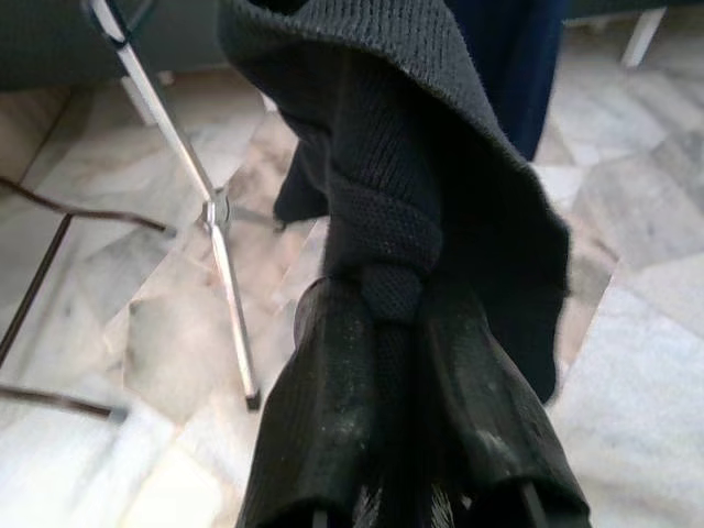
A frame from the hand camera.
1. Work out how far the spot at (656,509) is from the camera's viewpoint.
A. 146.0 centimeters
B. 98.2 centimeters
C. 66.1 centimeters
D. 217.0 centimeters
C.
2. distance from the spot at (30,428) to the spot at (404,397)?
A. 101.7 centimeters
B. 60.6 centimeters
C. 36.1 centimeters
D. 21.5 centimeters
A.
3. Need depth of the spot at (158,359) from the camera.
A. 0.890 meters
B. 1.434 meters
A.
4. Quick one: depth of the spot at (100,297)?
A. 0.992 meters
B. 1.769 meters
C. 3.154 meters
A.
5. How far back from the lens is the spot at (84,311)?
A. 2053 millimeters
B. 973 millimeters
B.
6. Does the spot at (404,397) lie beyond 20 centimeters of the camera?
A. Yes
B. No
B.
